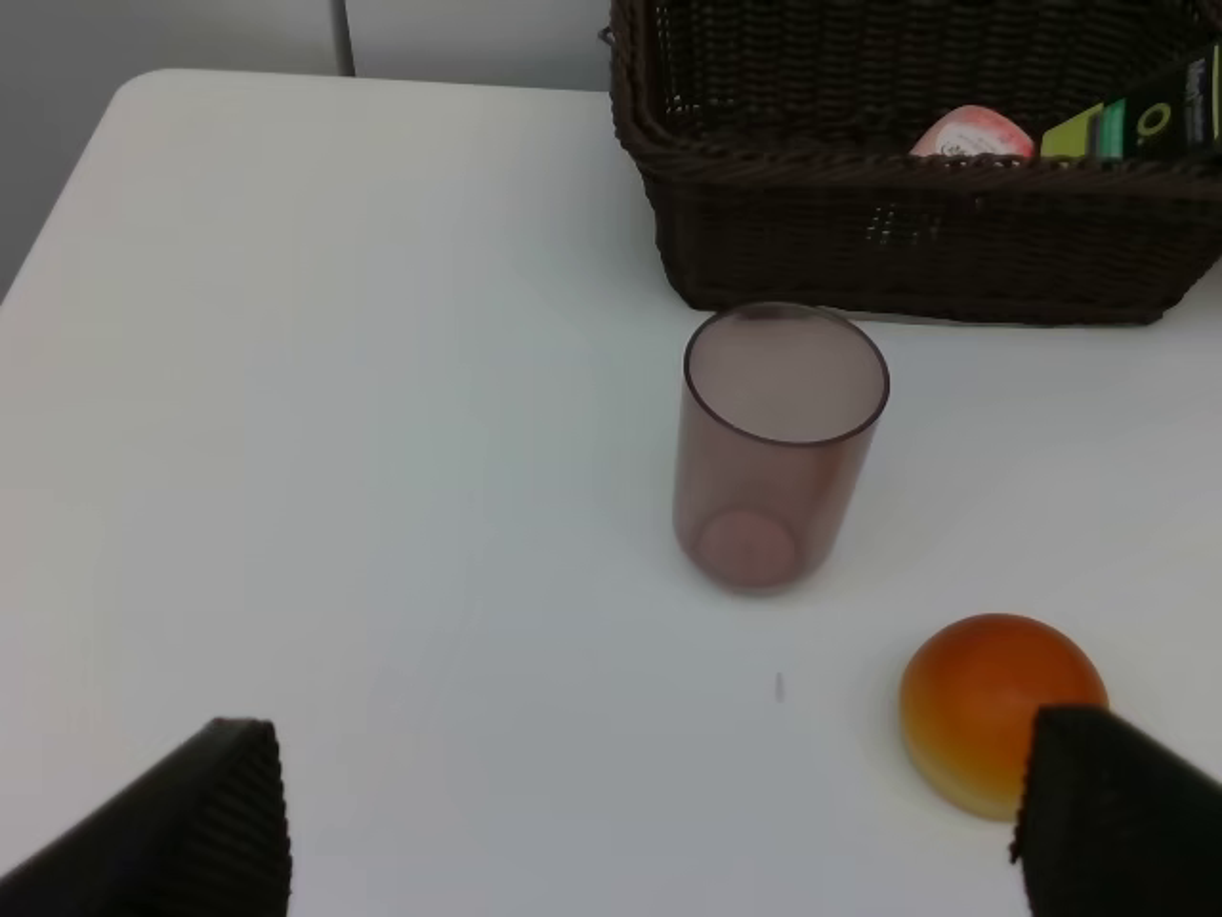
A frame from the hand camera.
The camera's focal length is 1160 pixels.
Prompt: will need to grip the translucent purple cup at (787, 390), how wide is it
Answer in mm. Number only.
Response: 64

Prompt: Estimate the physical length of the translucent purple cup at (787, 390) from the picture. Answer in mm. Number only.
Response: 110

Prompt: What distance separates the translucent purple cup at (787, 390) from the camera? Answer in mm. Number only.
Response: 438

